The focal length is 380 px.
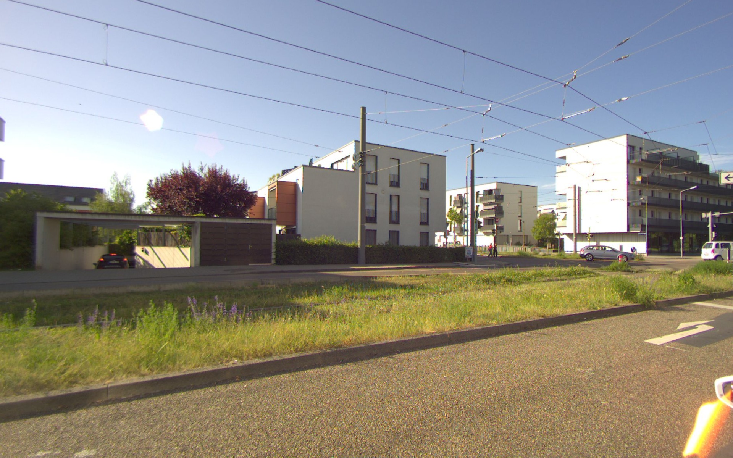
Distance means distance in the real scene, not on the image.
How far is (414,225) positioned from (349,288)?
22.1 m

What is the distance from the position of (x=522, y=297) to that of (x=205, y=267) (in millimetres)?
14919

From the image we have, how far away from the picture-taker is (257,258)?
2163 centimetres

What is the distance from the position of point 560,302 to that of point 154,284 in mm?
10706

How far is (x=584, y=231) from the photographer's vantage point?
54518mm

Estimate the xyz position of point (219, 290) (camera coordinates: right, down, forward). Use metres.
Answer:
(-4.06, 1.53, 10.18)

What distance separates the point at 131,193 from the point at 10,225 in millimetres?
37181

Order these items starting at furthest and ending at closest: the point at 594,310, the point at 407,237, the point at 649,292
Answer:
the point at 407,237, the point at 649,292, the point at 594,310

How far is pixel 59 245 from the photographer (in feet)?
65.5

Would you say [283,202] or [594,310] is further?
[283,202]

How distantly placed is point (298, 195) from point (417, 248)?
370 inches

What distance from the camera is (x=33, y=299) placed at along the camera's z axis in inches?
335

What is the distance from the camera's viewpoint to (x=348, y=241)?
24736 millimetres

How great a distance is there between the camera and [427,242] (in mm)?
28515

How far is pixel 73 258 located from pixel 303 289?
814 inches

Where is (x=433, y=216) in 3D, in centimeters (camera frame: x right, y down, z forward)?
(574, -127, 3343)

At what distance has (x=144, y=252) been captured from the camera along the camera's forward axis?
28.2 meters

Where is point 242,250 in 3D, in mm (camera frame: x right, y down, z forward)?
(-7122, 1028, 21192)

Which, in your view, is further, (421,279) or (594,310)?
(421,279)

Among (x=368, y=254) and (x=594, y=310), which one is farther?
(x=368, y=254)

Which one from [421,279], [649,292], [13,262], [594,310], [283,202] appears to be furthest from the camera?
[283,202]

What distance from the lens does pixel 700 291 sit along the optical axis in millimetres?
9963

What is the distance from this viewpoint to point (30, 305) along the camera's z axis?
7.99 m
